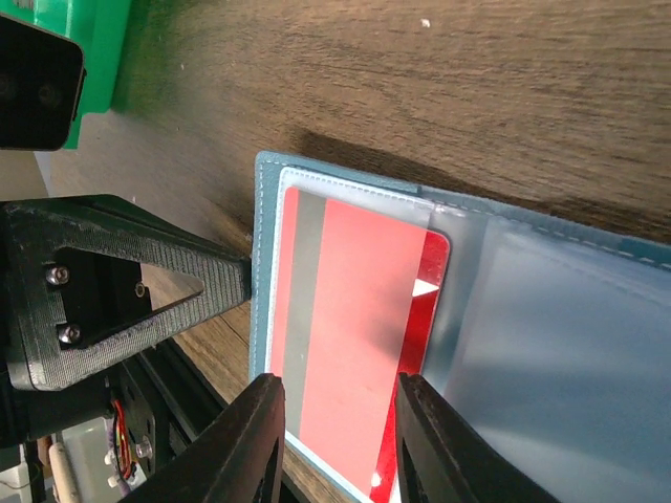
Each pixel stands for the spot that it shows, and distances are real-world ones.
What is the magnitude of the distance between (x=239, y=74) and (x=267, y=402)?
12.7 cm

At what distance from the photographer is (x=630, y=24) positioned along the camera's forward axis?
0.069 metres

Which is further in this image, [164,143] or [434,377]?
[164,143]

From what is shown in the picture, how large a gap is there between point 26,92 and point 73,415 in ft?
0.819

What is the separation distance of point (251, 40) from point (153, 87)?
0.097 meters

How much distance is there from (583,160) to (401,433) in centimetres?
7.0

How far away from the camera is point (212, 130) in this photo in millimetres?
178

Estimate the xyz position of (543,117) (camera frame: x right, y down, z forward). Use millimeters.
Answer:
(42, -27, 81)

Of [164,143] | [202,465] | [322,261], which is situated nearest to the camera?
[202,465]

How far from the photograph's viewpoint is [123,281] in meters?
0.164

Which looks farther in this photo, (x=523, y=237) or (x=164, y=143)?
(x=164, y=143)

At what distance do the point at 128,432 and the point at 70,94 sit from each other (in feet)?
0.848

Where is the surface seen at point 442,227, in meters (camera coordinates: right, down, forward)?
(0.024, -0.005, 0.090)

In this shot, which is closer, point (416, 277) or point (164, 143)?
point (416, 277)

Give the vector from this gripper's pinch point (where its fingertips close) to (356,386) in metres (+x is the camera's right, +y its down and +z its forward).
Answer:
(0.005, 0.004, 0.021)

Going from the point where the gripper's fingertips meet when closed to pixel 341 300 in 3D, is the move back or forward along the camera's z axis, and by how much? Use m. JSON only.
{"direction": "forward", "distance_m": 0.019}

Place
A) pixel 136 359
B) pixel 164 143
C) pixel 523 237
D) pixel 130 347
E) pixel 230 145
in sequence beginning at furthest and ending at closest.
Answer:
pixel 136 359 > pixel 164 143 > pixel 230 145 > pixel 130 347 > pixel 523 237

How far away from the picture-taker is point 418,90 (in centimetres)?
10.1

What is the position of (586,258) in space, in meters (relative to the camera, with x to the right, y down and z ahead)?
(0.045, 0.001, 0.071)

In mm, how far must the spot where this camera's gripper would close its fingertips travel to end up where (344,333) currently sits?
24

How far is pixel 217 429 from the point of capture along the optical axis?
67 millimetres

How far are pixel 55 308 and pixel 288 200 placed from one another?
9.1cm

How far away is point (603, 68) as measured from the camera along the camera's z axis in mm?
73

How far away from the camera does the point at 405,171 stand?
107 millimetres

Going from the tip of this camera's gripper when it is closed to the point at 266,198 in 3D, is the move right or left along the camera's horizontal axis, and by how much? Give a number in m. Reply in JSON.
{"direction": "left", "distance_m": 0.023}

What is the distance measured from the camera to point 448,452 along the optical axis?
0.204 ft

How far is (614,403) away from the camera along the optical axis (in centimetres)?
7.2
